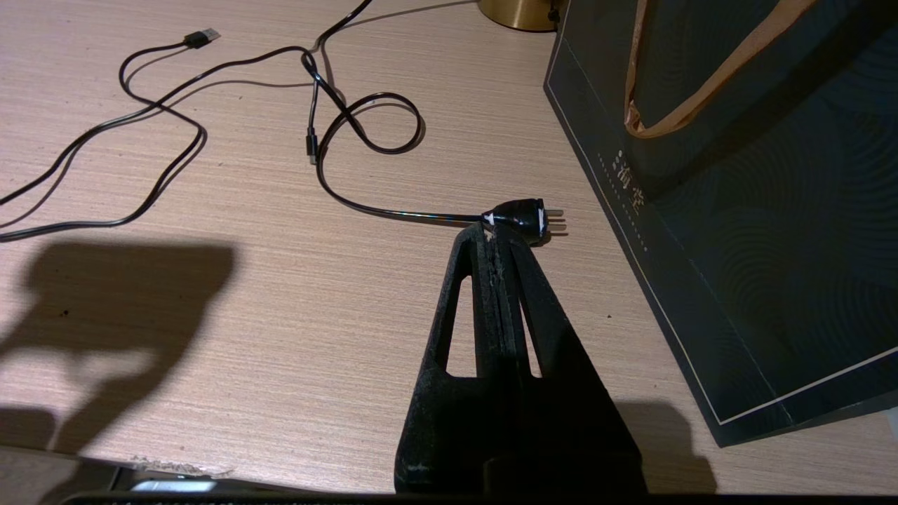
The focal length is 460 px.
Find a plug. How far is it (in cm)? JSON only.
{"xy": [198, 39], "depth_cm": 42.9}
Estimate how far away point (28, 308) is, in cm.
28.5
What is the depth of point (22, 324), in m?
0.28
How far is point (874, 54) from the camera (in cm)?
15.2
